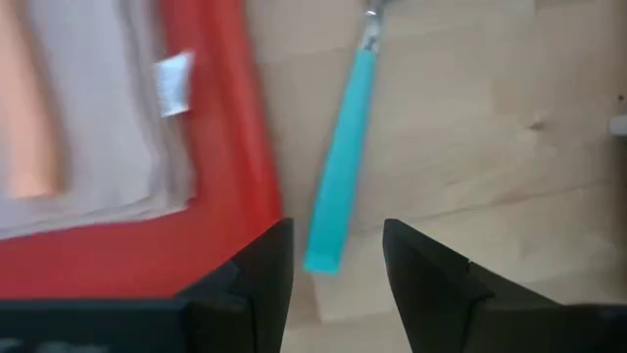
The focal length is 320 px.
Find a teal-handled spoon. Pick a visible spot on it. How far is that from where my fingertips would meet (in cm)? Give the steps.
Where the fingertips would meet: pixel (343, 230), depth ≈ 10.9 cm
Teal-handled spoon: pixel (341, 176), depth ≈ 15.9 cm
Ahead = object depth − fingertip depth = 15.9 − 10.9 = 5.0 cm
Right of the fingertips ≈ 0.4 cm
Down from the fingertips ≈ -1.8 cm
Distance = √(ahead² + right² + down²) = √(5.0² + 0.4² + (-1.8)²) = 5.3 cm
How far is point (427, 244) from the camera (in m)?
0.081
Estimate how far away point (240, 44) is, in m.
0.142
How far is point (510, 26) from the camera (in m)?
0.158
